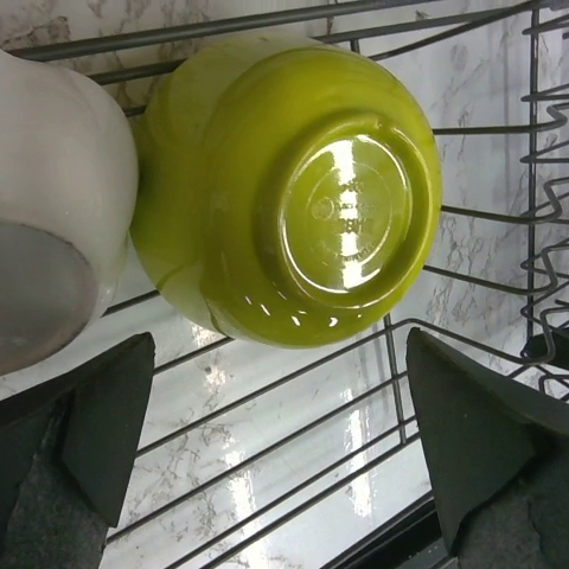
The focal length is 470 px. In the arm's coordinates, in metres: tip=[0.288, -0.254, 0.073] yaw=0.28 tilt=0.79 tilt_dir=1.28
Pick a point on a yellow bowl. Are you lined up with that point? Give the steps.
Yellow bowl: at (283, 230)
Where the gripper would land if lowered straight down: (278, 344)
Offset right in the picture ≈ -0.009 m
Offset up in the picture ≈ 0.039 m
Picture right, in the arm's axes = (cos(yaw), sin(yaw)) = (cos(0.28), sin(0.28)) = (0.961, 0.276)
Picture up, in the arm's axes = (-sin(yaw), cos(yaw)) = (-0.276, 0.961)
Move = offset right × picture right + offset up × picture up = -0.009 × (0.961, 0.276) + 0.039 × (-0.276, 0.961) = (-0.019, 0.035) m
Target = tip + move = (0.288, -0.254) + (-0.019, 0.035) = (0.269, -0.219) m
Length of the move = √((-0.019)² + 0.035²) = 0.040 m
Lined up (within 0.02 m)? 0.040 ≥ 0.02, so no
